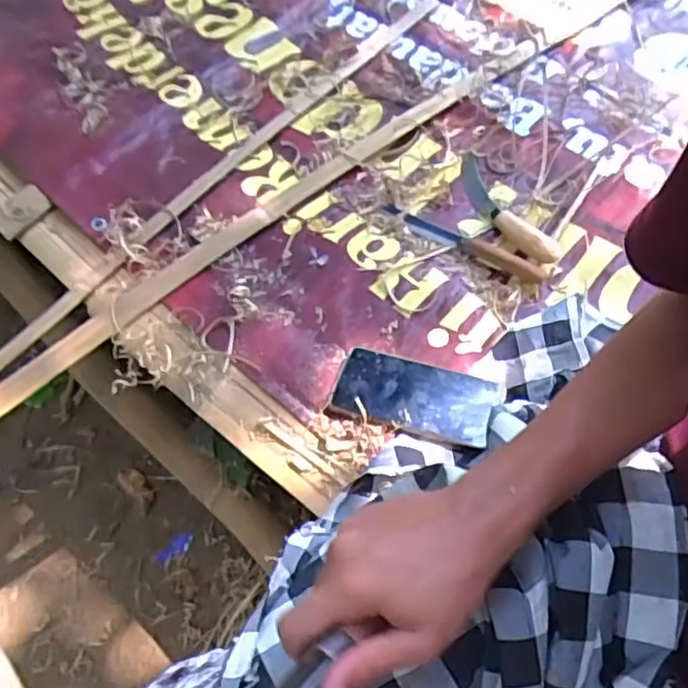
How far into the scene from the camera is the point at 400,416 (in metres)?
0.647

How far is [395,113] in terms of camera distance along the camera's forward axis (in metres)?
0.896

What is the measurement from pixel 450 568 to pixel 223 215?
601mm

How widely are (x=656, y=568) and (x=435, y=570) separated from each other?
0.541 ft

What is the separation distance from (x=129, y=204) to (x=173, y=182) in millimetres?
61

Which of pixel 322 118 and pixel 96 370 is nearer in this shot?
pixel 322 118

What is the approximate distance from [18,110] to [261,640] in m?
0.820

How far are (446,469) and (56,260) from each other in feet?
1.901

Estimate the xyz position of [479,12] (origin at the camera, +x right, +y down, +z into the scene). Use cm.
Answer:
(20.4, -48.5, 100.1)

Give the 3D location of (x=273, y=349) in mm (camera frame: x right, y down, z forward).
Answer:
(-73, 8, 727)

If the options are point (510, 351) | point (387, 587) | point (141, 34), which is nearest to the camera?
point (387, 587)

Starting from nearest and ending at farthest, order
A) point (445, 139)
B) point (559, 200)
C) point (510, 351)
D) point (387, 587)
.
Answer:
point (387, 587)
point (510, 351)
point (559, 200)
point (445, 139)

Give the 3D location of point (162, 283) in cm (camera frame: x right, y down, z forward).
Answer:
(-20.4, -6.5, 79.5)

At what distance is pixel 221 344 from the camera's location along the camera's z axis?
73.7cm

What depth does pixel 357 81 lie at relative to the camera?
935 millimetres

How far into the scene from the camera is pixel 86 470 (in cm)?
119.2

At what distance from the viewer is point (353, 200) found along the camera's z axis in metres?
0.822

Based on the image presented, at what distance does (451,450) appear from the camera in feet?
2.058

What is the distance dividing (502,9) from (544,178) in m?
0.382

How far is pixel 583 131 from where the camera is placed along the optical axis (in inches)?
31.65

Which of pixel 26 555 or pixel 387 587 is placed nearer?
pixel 387 587

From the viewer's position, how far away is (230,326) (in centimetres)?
74.5

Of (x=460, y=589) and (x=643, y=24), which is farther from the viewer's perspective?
(x=643, y=24)
